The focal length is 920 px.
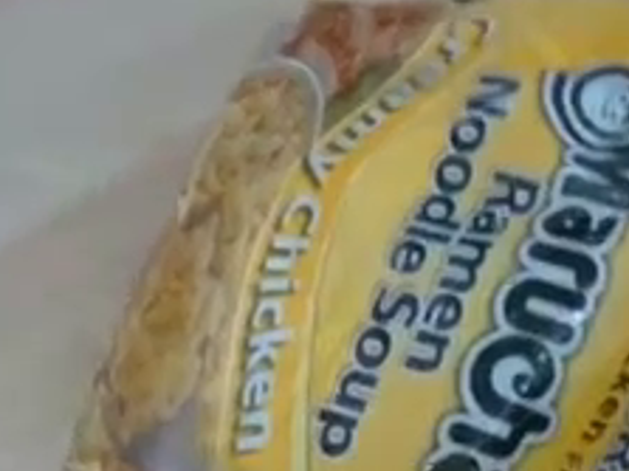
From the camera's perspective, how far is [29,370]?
218 millimetres

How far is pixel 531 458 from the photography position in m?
0.129

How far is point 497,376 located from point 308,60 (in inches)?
3.38

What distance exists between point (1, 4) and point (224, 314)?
11.5 centimetres

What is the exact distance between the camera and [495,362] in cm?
13.5

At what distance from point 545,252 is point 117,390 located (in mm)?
88

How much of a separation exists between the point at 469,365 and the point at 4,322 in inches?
4.87

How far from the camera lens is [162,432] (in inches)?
6.62

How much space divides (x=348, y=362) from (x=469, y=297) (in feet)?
0.073

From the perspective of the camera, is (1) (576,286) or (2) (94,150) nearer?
(1) (576,286)

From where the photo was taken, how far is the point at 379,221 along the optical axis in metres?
0.155

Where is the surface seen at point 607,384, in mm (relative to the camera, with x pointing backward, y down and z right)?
(-131, 22, 43)

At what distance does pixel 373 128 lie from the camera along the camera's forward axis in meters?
0.167

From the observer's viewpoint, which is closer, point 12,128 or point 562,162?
point 562,162

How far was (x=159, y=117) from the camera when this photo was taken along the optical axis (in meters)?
0.234

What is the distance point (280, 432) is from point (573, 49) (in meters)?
0.082

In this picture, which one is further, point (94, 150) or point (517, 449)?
point (94, 150)

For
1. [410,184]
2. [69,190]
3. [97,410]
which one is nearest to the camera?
[410,184]

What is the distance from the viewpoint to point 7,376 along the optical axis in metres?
0.218

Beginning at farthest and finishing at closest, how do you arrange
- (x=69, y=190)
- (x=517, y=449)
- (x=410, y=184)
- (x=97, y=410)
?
(x=69, y=190) → (x=97, y=410) → (x=410, y=184) → (x=517, y=449)

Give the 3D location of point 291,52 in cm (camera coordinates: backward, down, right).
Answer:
(-20.0, -3.7, -0.3)

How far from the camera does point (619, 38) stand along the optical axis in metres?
0.157

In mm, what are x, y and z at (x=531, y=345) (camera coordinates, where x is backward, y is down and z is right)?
(-133, 16, 32)
